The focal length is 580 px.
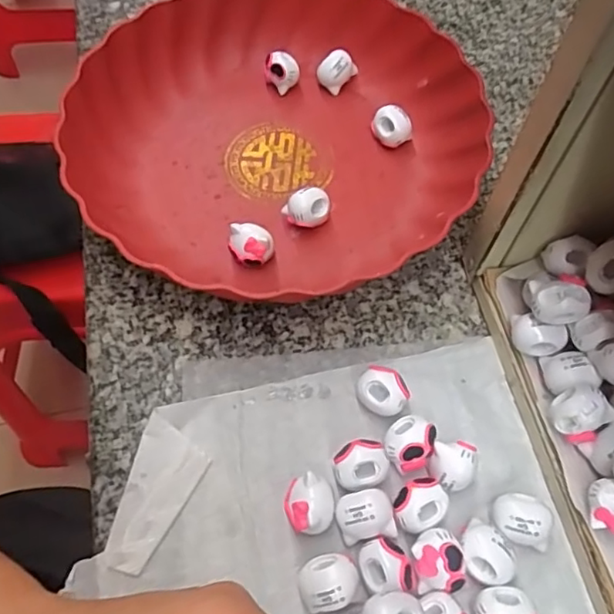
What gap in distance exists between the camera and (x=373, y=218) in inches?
13.93

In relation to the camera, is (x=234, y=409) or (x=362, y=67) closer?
(x=234, y=409)

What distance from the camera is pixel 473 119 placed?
1.136 ft

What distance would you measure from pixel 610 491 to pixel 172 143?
316 millimetres

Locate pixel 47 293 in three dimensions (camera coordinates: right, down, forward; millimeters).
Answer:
(-281, -15, 626)

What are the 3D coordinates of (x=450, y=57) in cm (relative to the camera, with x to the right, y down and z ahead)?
(9.1, -15.8, 36.8)

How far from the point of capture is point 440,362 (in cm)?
30.8

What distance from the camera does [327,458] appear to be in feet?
0.933

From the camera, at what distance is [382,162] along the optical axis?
1.242ft

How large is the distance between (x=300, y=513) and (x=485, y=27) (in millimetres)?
392

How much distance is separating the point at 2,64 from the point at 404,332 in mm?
1701

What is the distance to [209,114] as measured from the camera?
401 mm

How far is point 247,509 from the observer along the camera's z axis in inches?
10.68

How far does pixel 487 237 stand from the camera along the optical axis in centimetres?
29.4

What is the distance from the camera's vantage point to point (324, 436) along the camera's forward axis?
28.9cm

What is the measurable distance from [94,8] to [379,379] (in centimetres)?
38.4

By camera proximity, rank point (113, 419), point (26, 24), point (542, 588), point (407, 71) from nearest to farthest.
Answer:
point (542, 588), point (113, 419), point (407, 71), point (26, 24)

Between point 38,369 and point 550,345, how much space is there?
3.160 feet

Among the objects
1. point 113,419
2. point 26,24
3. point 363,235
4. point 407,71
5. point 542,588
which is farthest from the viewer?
point 26,24

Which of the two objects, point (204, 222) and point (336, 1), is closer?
point (204, 222)

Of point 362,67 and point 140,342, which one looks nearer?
point 140,342

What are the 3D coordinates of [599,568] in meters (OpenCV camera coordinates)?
(0.125, 0.112, 0.249)

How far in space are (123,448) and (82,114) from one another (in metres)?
0.203
